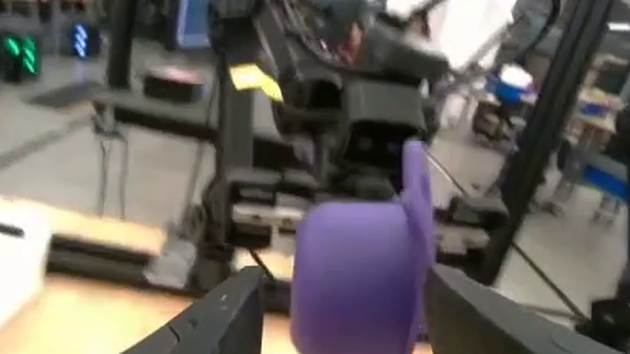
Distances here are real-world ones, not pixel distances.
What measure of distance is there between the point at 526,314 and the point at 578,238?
4427mm

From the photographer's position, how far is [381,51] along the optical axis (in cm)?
32.7

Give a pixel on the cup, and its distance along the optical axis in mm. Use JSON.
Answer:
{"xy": [356, 286], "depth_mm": 178}

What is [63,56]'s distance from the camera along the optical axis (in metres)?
5.24

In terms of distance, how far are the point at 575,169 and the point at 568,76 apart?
155.62 inches

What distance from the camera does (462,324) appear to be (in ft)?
0.27

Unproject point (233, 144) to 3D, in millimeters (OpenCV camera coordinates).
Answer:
(-103, -41, 588)

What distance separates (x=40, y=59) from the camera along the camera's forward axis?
4.86 m

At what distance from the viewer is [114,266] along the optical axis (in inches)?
23.94

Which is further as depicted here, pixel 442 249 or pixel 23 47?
pixel 23 47

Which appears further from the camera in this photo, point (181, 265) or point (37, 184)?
point (37, 184)

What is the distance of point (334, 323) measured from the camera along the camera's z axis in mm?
180

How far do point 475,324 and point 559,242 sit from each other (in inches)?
161.60

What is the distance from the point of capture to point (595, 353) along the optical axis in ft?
0.21

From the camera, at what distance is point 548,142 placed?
55.6cm

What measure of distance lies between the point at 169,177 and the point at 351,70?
2917 mm

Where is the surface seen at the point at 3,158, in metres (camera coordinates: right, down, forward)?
(-1.950, -0.116, 2.813)

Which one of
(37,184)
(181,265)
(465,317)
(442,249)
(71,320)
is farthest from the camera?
(37,184)
